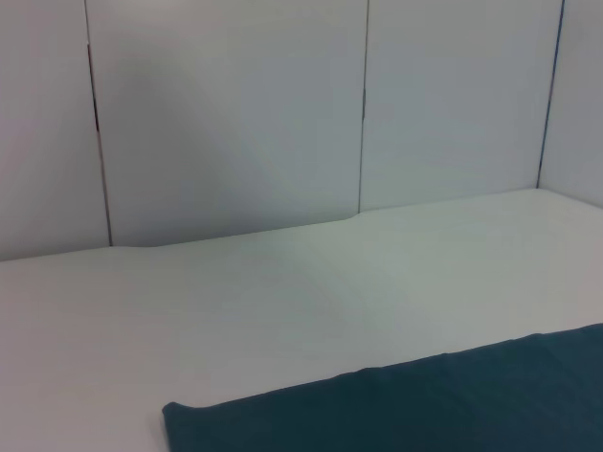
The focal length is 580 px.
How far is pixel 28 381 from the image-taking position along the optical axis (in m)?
0.52

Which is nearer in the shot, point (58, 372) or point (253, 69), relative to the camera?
point (58, 372)

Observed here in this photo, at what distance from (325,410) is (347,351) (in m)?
0.10

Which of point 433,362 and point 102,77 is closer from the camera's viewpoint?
point 433,362

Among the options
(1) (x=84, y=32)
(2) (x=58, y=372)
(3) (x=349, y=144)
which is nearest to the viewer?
(2) (x=58, y=372)

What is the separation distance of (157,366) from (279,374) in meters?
0.12

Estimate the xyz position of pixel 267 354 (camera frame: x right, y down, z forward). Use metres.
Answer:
(-0.033, 0.125, 0.566)

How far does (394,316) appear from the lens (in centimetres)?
64.2

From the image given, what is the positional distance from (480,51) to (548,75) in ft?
0.55

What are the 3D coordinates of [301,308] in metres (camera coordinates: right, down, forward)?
(-0.001, 0.094, 0.656)

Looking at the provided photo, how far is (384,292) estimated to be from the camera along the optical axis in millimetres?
698

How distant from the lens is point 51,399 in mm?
498

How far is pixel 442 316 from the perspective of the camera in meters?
0.64

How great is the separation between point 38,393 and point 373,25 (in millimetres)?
670

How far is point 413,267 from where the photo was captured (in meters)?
0.77

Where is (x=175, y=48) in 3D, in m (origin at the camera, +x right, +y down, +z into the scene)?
(-0.166, -0.234, 0.773)

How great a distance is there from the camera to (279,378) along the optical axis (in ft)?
1.74

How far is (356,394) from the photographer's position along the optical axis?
1.659 ft

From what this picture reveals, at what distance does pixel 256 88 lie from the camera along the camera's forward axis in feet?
2.73

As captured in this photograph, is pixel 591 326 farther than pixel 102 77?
No

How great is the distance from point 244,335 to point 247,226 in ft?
1.04

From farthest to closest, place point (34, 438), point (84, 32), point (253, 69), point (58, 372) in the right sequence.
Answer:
1. point (253, 69)
2. point (84, 32)
3. point (58, 372)
4. point (34, 438)

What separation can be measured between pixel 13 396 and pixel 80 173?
1.155 ft
